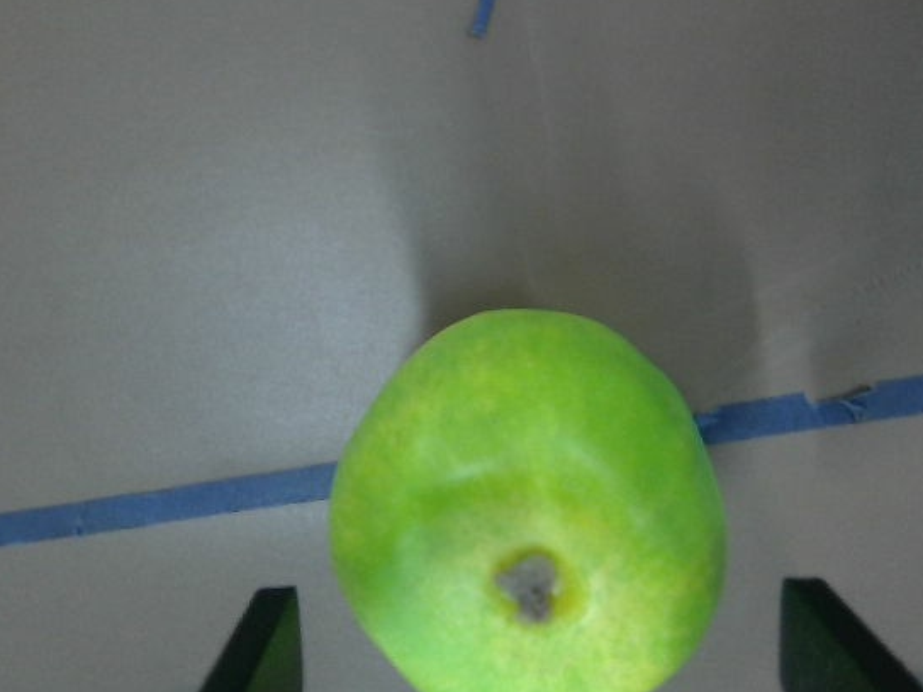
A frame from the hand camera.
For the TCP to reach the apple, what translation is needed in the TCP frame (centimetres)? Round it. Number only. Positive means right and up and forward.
0, 3, -3
